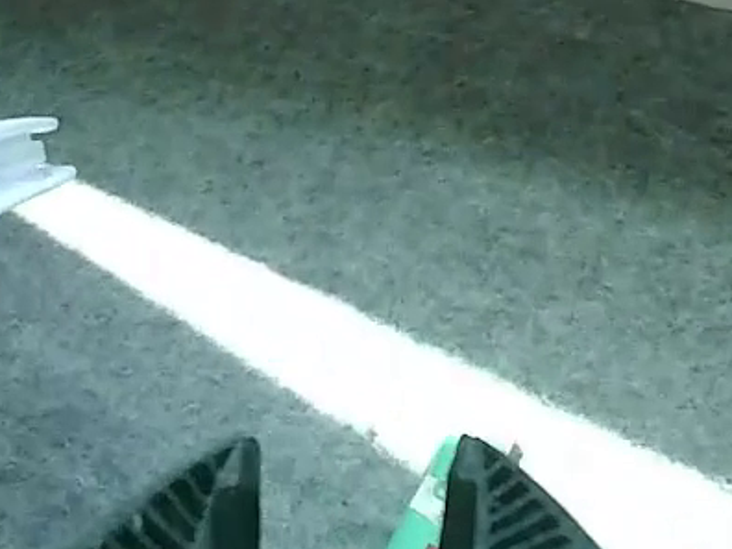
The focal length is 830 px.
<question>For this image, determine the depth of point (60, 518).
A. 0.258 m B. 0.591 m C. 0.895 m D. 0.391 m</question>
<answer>A. 0.258 m</answer>
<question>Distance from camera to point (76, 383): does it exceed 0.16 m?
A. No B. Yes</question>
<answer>B. Yes</answer>
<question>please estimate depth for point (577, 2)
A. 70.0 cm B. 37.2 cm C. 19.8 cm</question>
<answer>B. 37.2 cm</answer>
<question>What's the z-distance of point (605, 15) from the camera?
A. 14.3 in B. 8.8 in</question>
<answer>A. 14.3 in</answer>
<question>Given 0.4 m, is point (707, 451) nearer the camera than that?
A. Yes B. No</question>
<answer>A. Yes</answer>
